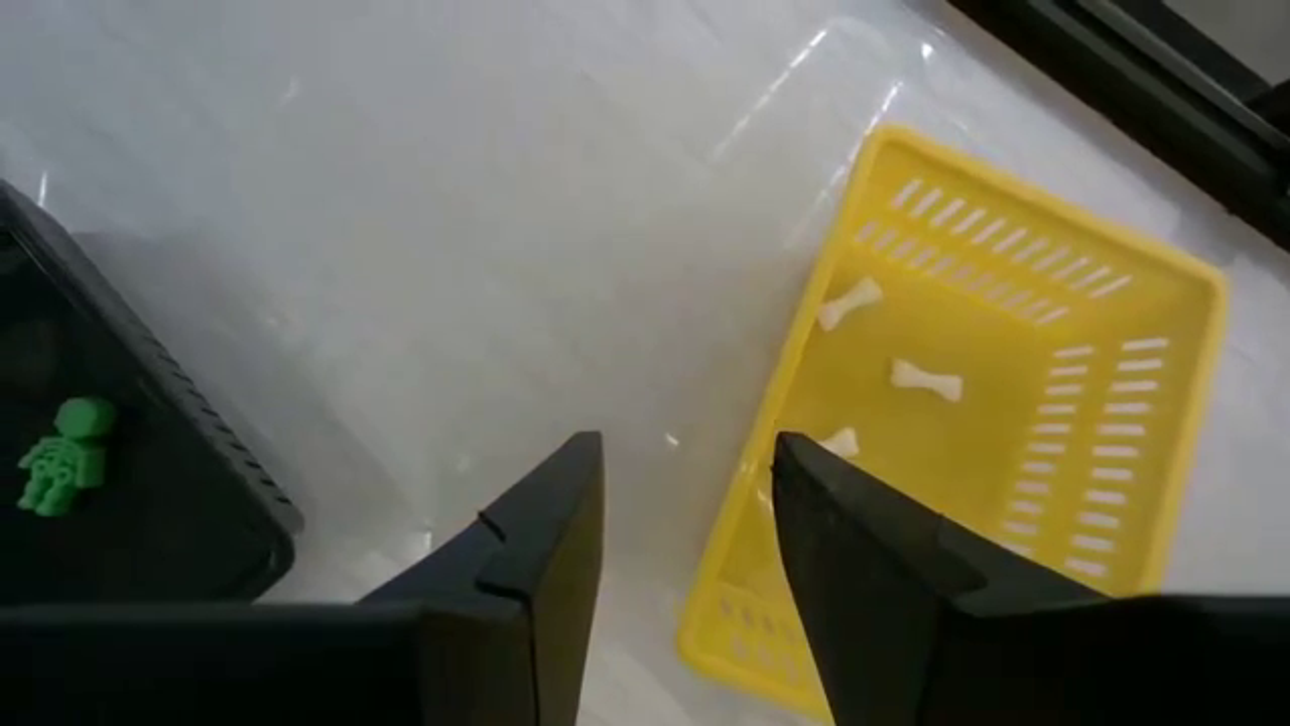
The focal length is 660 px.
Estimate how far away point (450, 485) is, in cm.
20.9
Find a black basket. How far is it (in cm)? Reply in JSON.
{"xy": [121, 485], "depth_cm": 19.5}
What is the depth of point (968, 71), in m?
0.250
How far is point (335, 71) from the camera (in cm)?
22.5
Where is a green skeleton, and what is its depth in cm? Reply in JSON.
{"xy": [59, 462], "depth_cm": 18.6}
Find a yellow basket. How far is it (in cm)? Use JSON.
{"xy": [1008, 404], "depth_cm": 22.5}
